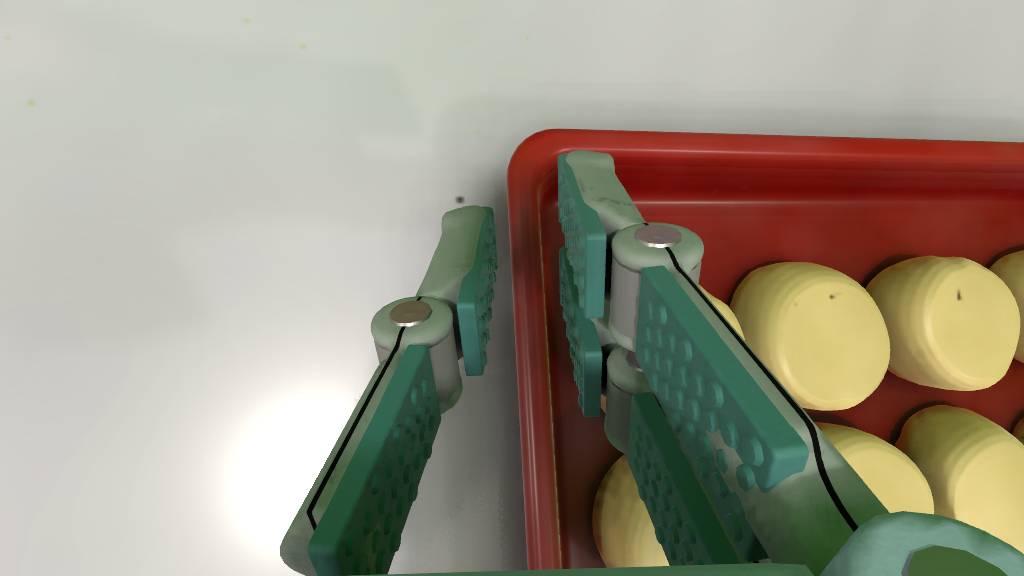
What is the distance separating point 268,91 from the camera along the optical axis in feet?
0.602

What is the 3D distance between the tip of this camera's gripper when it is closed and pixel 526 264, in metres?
0.032

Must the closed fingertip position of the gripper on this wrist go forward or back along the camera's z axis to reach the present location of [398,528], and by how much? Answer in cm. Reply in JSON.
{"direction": "back", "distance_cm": 5.2}

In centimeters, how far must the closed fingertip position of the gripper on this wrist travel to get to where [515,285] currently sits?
3.3

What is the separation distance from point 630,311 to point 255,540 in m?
0.146

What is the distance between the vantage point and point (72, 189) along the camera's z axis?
0.168 metres

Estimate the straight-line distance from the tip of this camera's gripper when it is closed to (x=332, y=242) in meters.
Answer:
0.083

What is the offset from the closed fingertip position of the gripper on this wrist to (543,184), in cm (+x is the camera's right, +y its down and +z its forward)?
(0.6, -2.9, 4.7)

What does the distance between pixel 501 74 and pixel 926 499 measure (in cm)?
20.7

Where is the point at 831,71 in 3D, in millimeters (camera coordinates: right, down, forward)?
(138, -94, 231)

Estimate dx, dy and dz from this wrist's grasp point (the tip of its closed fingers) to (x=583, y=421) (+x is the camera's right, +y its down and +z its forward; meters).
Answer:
(0.021, 0.052, 0.057)

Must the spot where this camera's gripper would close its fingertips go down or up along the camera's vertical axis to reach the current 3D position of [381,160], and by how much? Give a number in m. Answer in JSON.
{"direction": "up", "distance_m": 0.040}

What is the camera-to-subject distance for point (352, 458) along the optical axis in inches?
2.75

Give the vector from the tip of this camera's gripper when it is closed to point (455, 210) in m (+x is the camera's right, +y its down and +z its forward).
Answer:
(-0.019, -0.015, 0.008)

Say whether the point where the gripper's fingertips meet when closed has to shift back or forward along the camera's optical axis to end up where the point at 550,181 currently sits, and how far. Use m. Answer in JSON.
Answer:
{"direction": "forward", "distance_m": 0.051}

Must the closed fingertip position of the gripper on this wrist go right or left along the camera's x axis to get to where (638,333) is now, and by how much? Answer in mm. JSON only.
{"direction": "right", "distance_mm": 17}

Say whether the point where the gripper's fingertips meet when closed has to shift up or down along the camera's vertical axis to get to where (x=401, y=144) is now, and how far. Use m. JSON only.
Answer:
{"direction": "up", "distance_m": 0.046}

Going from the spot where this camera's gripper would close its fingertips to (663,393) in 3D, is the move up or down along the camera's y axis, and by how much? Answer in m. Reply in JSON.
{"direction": "down", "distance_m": 0.021}

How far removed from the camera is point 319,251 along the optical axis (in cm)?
18.0

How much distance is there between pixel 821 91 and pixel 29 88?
293 mm
